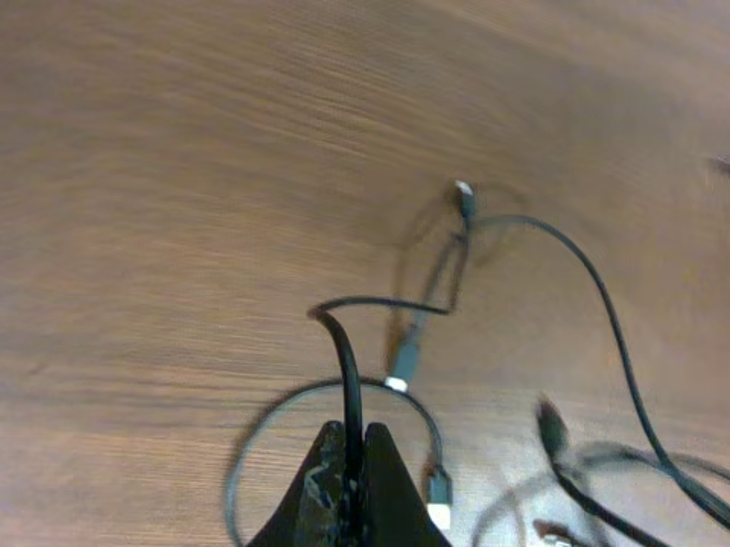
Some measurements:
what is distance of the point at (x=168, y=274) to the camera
26.1 centimetres
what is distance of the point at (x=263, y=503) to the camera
27.4 centimetres
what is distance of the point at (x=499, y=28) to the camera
32.5 centimetres
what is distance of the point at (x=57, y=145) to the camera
24.7 centimetres
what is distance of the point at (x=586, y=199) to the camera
34.3 centimetres
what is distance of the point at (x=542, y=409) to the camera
32.9 centimetres
